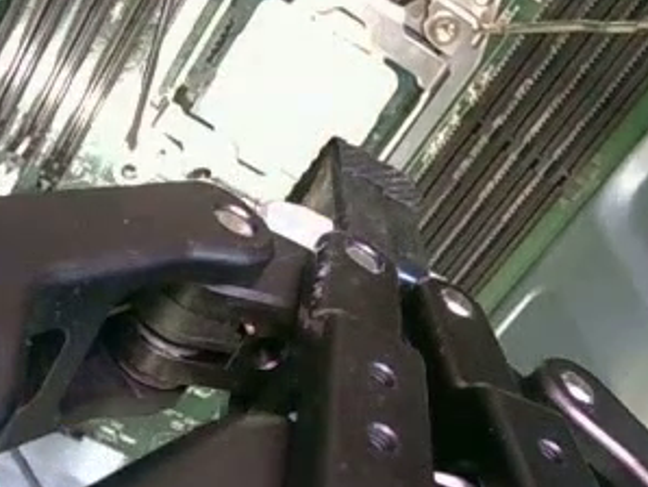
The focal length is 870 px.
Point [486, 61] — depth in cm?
About 24.0 cm

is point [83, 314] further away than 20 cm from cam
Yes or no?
No

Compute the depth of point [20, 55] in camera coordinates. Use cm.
About 23.0 cm

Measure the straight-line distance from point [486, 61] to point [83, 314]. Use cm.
About 17.1 cm

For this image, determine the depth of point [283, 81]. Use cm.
About 23.2 cm

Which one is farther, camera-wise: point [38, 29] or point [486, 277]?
Point [486, 277]

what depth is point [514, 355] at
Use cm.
About 26.1 cm

